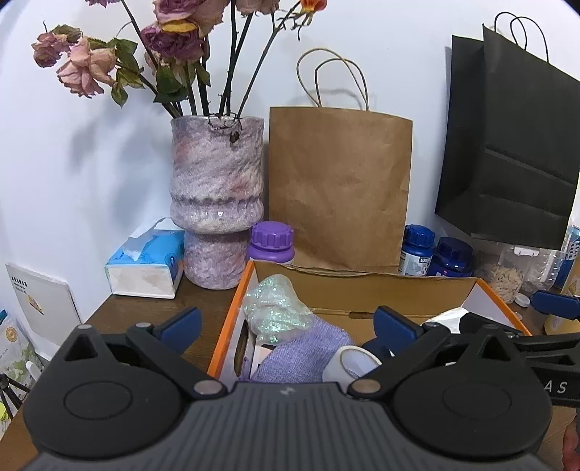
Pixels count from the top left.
> Between the white cup at (x=350, y=364) and the orange-edged cardboard box at (x=363, y=286), what's the distance, in inches? Just the number.
5.5
> Between pixel (x=269, y=254) and the lilac cloth at (x=301, y=348), what's the distance, in inches? Just the number.
5.2
> Between the vase at (x=218, y=196) and the brown paper bag at (x=341, y=188), what's the distance, in inches? Just the number.
6.3
> Between pixel (x=384, y=231) and pixel (x=211, y=18), what's the distance, in inches? Just the number.
13.4
